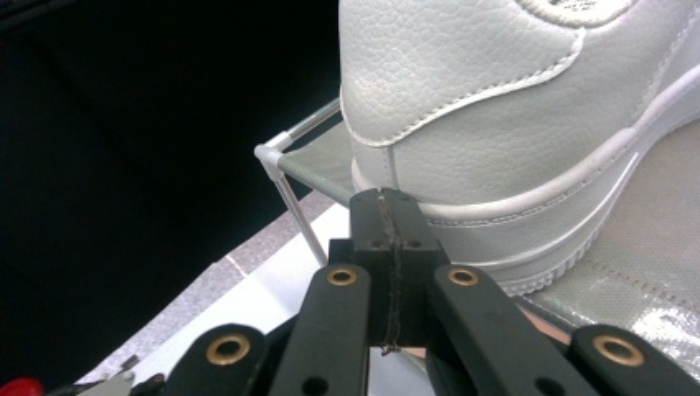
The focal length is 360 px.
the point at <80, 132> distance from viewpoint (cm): 91.8
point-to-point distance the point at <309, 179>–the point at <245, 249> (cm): 127.2
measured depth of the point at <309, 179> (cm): 21.8
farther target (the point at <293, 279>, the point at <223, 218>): point at <223, 218>
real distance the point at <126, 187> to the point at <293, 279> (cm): 83.8
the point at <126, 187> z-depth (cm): 101.9
